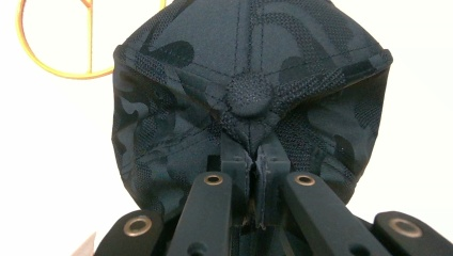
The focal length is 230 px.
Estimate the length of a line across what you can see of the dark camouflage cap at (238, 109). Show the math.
Real size: about 13.3 cm
Opposite edges: (114, 109), (380, 109)
Apparent size = 380 - 114 = 266 px
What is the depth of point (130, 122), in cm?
11.4
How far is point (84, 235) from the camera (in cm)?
21.3
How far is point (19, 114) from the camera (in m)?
0.240
